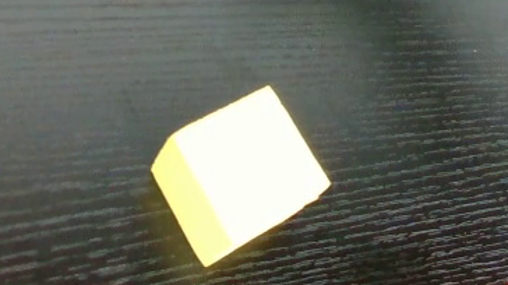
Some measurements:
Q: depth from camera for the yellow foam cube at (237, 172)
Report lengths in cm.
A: Around 24.7cm.
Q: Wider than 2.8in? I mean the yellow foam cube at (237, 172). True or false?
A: False.
